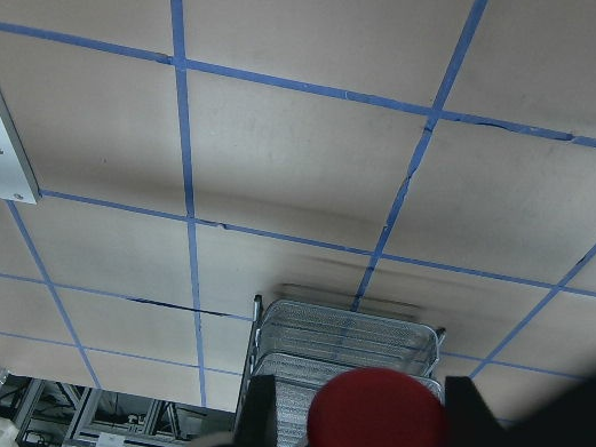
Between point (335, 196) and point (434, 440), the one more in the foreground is point (434, 440).
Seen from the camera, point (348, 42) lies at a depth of 44.4 cm.
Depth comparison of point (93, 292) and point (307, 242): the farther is point (93, 292).
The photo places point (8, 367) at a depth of 120.3 cm.
